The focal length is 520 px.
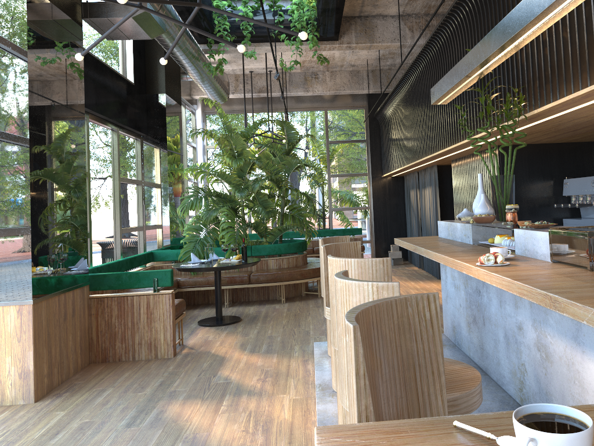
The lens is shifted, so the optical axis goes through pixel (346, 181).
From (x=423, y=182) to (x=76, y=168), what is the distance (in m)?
6.71

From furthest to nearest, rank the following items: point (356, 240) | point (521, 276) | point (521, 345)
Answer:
point (356, 240)
point (521, 345)
point (521, 276)

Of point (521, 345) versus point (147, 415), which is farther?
point (147, 415)

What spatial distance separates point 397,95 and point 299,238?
446 cm

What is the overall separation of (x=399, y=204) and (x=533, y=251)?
31.2 feet

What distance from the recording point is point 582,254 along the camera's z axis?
2.28m

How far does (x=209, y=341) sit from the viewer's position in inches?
218

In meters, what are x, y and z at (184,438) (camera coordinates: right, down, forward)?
(-1.00, 1.59, 3.19)

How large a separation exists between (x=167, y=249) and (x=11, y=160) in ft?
13.5

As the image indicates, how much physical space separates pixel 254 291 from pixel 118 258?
2047 millimetres

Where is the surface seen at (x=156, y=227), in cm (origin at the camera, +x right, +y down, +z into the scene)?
(-293, 71, 795)

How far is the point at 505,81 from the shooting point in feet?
15.4

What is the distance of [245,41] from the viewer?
7704 millimetres

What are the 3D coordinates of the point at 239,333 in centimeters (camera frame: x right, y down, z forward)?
(-120, 172, 584)

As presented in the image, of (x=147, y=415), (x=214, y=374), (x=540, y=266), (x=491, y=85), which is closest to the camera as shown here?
(x=540, y=266)

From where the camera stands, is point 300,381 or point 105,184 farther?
point 105,184

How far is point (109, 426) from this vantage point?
3.42 meters

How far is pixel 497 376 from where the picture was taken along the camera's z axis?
3463 millimetres

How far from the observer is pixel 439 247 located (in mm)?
3784

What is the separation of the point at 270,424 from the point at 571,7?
301 centimetres

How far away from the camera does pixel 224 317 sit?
21.7 feet

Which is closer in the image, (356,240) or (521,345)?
(521,345)

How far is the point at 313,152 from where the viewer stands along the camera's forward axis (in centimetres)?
1245
